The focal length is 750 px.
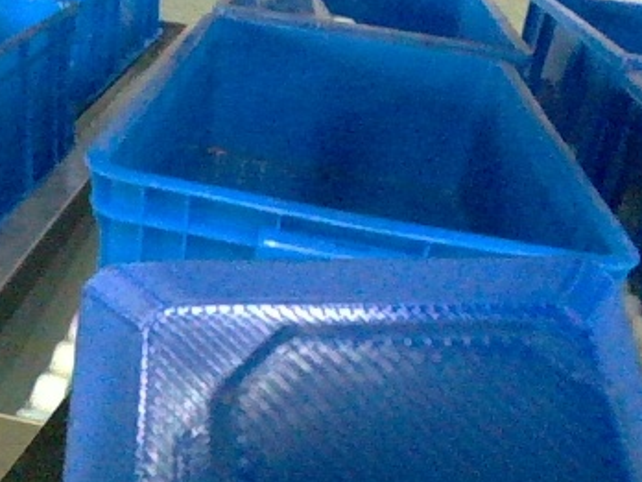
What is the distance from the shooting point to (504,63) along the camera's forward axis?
76.7 cm

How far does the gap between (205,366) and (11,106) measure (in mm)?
606

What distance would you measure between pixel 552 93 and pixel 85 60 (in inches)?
24.46

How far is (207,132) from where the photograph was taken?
798 mm

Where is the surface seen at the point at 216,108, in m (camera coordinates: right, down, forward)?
(-0.115, -0.147, 0.811)

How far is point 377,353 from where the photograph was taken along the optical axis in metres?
0.074

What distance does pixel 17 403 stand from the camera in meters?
0.488

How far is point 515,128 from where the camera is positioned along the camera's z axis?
2.177 feet

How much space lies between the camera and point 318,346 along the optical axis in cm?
7.5

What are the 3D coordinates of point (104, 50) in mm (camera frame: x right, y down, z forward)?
(-285, -251, 953)

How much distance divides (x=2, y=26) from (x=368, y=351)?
2.555 ft

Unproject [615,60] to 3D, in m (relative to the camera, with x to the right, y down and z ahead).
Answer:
(0.311, -0.194, 0.814)

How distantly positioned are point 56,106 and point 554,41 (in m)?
0.691

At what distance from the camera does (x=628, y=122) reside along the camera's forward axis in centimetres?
78.0

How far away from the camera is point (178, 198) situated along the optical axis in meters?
0.409

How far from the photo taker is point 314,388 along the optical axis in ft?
0.239
